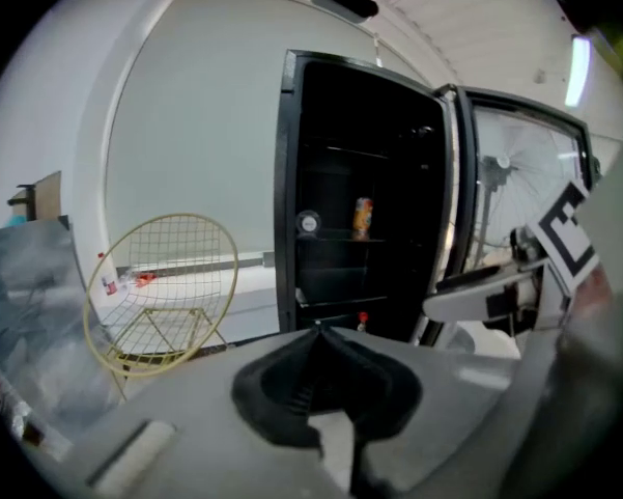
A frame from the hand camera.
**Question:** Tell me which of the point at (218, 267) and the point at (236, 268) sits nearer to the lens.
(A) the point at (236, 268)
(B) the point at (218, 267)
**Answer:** A

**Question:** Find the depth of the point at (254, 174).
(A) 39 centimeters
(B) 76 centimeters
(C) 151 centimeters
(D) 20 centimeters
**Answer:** B

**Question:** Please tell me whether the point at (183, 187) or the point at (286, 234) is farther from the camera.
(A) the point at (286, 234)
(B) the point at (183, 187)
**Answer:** B

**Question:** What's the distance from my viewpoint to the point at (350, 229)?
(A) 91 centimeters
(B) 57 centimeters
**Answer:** B

